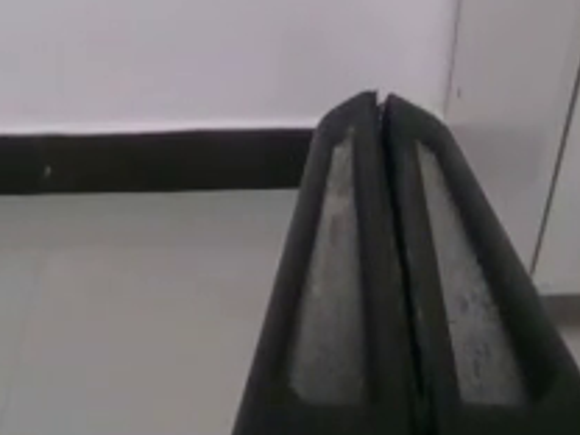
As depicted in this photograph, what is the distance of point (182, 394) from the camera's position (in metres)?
0.819

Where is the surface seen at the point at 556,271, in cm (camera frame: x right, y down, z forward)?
(19.8, 4.0, 67.9)

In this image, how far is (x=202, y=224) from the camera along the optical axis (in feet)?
3.124

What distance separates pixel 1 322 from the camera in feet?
2.845

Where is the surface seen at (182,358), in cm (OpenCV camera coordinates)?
(-10.1, 12.9, 84.3)

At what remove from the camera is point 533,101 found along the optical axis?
58.8 centimetres

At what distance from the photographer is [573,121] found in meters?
0.581

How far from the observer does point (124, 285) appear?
89.9cm

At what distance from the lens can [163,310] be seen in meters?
0.879

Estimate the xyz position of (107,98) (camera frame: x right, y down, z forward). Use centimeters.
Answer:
(-18.7, -12.1, 91.3)

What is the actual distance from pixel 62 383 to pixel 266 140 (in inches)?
12.39

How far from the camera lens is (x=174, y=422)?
0.799 meters

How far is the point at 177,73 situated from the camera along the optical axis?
0.897 m
